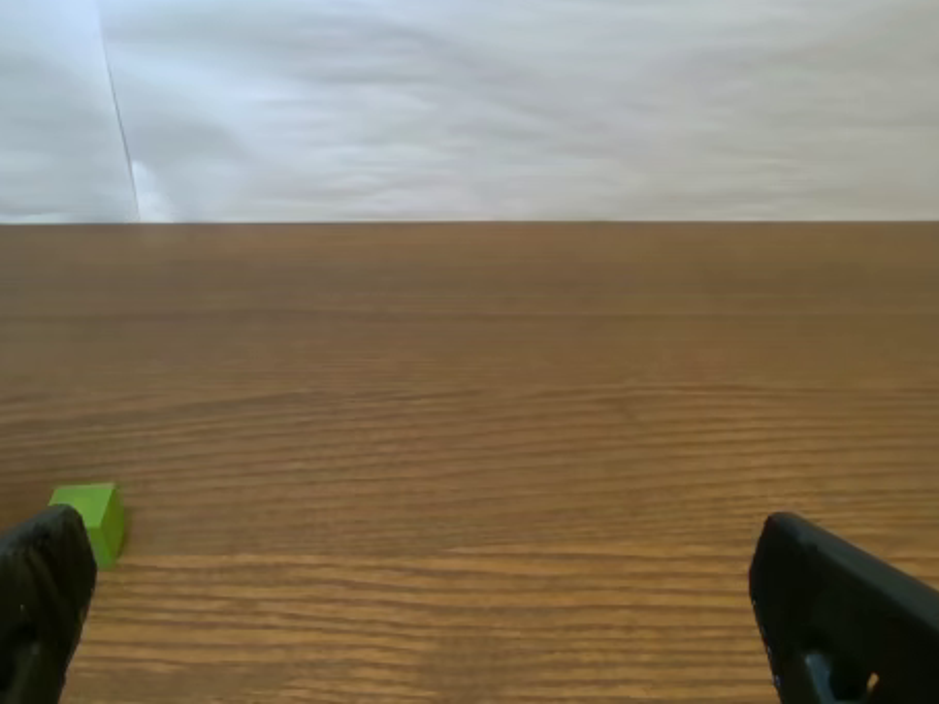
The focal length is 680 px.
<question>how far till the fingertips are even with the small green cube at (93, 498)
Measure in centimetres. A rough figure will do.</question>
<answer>About 16 cm, forward only.</answer>
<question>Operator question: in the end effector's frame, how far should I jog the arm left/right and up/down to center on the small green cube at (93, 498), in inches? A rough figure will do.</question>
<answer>Aligning the claw with the small green cube at (93, 498) in the gripper's frame takes 6 in to the left and 5 in down.</answer>
